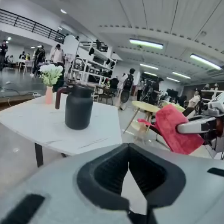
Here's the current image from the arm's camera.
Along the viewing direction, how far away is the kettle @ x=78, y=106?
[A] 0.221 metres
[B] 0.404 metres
[B] 0.404 metres
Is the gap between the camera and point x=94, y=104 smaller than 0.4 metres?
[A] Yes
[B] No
[B] No
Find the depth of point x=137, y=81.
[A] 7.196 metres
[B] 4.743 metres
[B] 4.743 metres
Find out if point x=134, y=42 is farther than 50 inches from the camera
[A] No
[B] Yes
[B] Yes
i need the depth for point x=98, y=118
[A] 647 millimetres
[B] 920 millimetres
[A] 647 millimetres
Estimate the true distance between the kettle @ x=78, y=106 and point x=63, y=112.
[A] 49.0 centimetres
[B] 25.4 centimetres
[B] 25.4 centimetres
